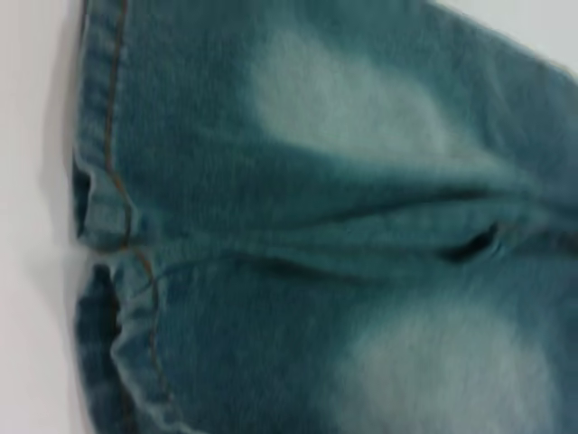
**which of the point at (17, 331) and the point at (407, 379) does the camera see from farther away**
The point at (407, 379).

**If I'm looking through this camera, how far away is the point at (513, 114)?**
41.6 cm.

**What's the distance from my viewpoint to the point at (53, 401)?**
18.4 cm.

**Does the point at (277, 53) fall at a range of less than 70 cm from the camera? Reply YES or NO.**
YES.

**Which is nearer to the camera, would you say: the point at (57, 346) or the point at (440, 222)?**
The point at (57, 346).

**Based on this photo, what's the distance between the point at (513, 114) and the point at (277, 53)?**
21.3 cm.

